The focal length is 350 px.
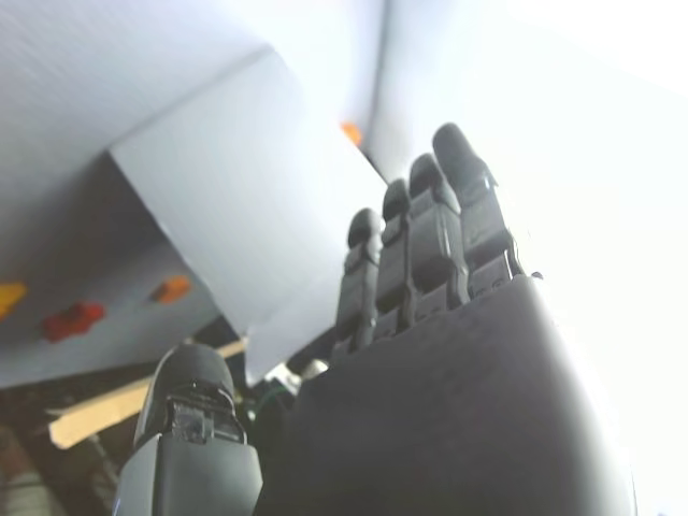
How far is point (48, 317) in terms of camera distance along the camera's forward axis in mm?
385

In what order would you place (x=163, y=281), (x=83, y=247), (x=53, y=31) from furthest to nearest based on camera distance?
(x=163, y=281) → (x=83, y=247) → (x=53, y=31)

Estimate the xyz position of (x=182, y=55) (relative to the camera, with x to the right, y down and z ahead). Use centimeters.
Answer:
(-11.9, -14.1, 22.5)

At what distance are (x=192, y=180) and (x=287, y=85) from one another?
9.8 cm

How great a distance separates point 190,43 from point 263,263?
0.479 feet

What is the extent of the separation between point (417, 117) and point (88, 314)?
1.467 ft

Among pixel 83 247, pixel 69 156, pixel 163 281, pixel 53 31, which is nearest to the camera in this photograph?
pixel 53 31

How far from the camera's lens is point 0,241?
0.254 metres

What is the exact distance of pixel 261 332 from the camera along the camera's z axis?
0.232m

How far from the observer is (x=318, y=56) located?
30.9 cm

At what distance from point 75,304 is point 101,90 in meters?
0.295

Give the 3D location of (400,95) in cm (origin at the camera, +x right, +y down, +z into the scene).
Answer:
(3.6, -20.2, 39.9)

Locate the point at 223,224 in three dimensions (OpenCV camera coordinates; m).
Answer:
(-0.099, -0.034, 0.241)

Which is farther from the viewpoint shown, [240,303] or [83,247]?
[83,247]

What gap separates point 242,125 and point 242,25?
0.063 m

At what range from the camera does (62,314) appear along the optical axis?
39.4 cm

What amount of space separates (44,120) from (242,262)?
0.453ft

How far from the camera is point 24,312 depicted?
13.63 inches

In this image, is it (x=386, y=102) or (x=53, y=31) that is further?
(x=386, y=102)

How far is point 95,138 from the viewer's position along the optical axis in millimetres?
234

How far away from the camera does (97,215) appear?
301 mm

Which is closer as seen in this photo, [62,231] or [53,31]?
[53,31]

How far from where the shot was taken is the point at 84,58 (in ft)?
0.614
